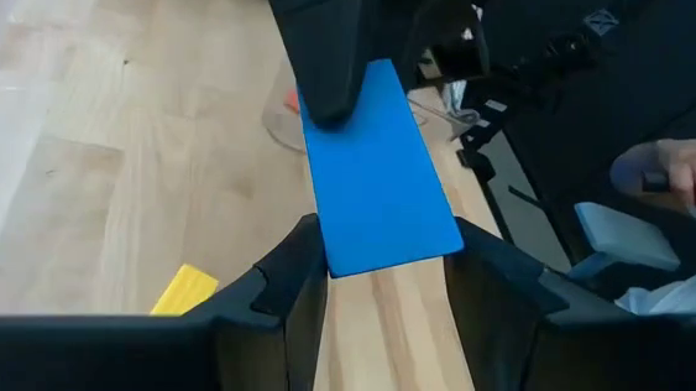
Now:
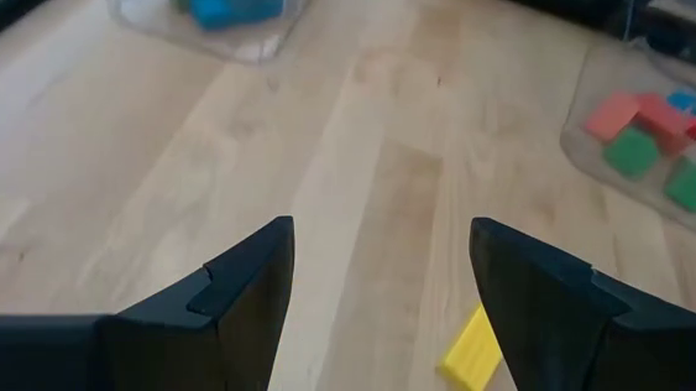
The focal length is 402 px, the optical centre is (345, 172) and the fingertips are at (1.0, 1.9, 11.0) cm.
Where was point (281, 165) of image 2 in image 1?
out of view
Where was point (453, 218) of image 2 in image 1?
[133, 210]
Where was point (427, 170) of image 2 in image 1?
[102, 163]
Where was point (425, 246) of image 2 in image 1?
[94, 251]
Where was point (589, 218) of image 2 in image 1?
[288, 189]
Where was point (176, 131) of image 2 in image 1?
out of view
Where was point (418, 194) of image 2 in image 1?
[89, 192]
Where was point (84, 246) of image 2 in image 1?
out of view
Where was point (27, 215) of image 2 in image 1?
out of view
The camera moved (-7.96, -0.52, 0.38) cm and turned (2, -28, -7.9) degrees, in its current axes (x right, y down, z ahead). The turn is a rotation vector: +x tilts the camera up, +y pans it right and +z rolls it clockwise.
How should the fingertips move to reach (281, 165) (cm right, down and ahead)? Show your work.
In image 1: out of view, so can't triangulate
Estimated depth ≈ 28.0 cm
Right of the camera = (x - centre x) × depth / focal length = (281 - 345) × 28.0 / 402 = -4.5 cm
Down from the camera = (y - centre y) × depth / focal length = (165 - 172) × 28.0 / 402 = -0.5 cm
From the fingertips = (right, down, depth) - fingertips = (-4.5, -0.5, 28.0) - (1.0, 1.9, 11.0) = (-5.5, -2.4, 17.0) cm
If I closed now, would that point be between the fingertips? no
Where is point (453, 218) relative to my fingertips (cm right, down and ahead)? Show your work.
In image 1: (133, 210)
Lens distortion: small
With the camera's turn undone = (133, 210) rotated by (-2, 28, 7.9) degrees = (342, 206)
Parallax in x = 342 - 453 = -111 px
Pixels from centre = 342 - 345 = -3 px
Depth = (focal length × move right - pixels from centre × move ahead) / parallax = (402 × (-7.96) - (-3) × 0.38) / (-111) = (-3199.92 - (-1.14)) / (-111) = -3198.78 / (-111) = 28.8 cm
Right of the camera = (x - centre x) × depth / focal length = (453 - 345) × 28.8 / 402 = 7.7 cm
Down from the camera = (y - centre y) × depth / focal length = (218 - 172) × 28.8 / 402 = 3.3 cm
From the fingertips = (right, down, depth) - fingertips = (7.7, 3.3, 28.8) - (1.0, 1.9, 11.0) = (6.7, 1.4, 17.8) cm
If I closed now, would that point be between the fingertips? no
